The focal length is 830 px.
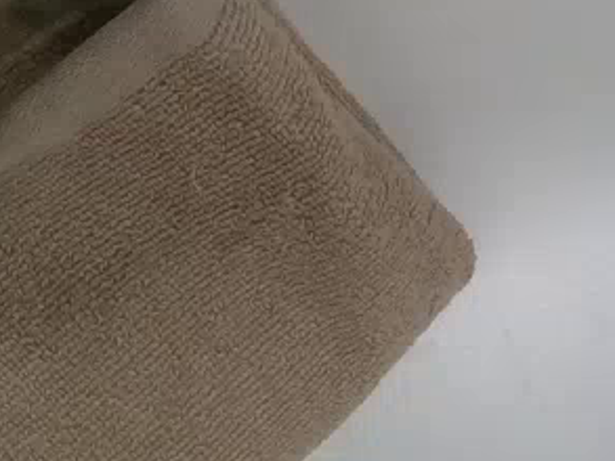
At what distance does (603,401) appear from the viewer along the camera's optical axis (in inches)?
14.03

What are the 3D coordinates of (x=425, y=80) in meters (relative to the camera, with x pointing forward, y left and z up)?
(0.285, -0.040, 0.052)

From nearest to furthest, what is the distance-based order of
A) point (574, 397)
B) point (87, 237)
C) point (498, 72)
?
point (87, 237) < point (498, 72) < point (574, 397)

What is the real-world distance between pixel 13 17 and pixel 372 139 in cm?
11.8

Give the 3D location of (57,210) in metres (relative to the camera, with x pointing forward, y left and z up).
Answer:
(0.235, 0.072, 0.006)

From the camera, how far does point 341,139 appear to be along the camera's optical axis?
0.826 feet

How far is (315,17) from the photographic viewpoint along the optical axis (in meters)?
0.26

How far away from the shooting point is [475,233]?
0.31m

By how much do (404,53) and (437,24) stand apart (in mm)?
16

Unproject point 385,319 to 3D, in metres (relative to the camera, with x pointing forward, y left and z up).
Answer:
(0.270, -0.024, -0.028)

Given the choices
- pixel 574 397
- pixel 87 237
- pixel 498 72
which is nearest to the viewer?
pixel 87 237

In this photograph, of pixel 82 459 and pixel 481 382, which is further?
pixel 481 382

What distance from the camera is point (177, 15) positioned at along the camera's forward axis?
0.23 m

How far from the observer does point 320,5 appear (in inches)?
10.30

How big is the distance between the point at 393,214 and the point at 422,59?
0.06 m

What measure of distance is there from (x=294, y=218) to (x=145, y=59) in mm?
66

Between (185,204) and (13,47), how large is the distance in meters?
0.07

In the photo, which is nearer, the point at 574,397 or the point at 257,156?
the point at 257,156

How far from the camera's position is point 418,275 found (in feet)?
0.89

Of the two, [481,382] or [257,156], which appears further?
[481,382]

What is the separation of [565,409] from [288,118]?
0.18m

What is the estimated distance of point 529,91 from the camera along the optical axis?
30.5 cm

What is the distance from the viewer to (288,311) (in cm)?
26.3
